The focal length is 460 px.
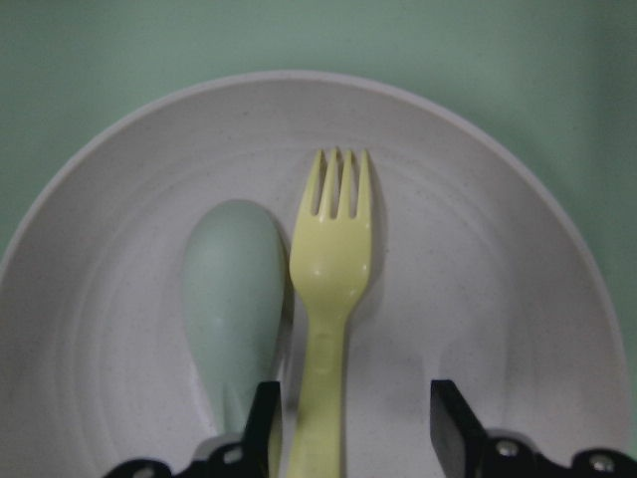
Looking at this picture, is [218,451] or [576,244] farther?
[576,244]

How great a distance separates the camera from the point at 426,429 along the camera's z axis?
0.16m

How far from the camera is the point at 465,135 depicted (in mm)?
134

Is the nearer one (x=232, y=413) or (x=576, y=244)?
(x=576, y=244)

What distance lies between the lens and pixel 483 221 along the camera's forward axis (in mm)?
150

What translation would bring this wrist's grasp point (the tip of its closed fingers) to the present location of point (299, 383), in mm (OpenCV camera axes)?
(-20, -7, 4)

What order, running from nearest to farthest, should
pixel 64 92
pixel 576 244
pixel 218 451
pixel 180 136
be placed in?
pixel 218 451
pixel 576 244
pixel 180 136
pixel 64 92

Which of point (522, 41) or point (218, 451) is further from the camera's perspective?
point (522, 41)

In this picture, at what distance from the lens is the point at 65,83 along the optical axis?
174 millimetres

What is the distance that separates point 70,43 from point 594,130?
191mm

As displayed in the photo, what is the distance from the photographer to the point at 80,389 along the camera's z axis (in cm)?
16.7

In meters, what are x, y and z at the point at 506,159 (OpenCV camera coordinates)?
(0.053, -0.023, 0.131)

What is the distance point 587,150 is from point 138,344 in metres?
0.17

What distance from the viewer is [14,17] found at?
17.5 cm

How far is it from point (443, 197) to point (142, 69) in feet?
0.39

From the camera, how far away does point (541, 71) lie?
0.16m

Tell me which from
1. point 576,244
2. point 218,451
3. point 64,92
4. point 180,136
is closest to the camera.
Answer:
point 218,451

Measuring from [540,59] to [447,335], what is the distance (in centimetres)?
9.9

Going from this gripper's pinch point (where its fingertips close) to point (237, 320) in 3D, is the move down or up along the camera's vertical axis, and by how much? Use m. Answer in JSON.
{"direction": "up", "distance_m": 0.032}

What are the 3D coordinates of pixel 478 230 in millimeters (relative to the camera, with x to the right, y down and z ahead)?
(52, -3, 152)

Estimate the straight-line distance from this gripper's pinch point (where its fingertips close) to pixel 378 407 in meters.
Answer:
0.008

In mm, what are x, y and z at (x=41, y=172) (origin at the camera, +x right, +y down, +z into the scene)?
(-106, -26, 176)

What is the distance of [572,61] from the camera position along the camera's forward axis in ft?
0.51

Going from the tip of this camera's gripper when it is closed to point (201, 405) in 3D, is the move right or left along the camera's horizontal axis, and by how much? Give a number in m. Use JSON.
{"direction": "left", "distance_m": 0.055}

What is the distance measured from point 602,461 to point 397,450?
2.88 inches

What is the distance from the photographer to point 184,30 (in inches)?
6.66

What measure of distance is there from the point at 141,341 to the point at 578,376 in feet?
0.48
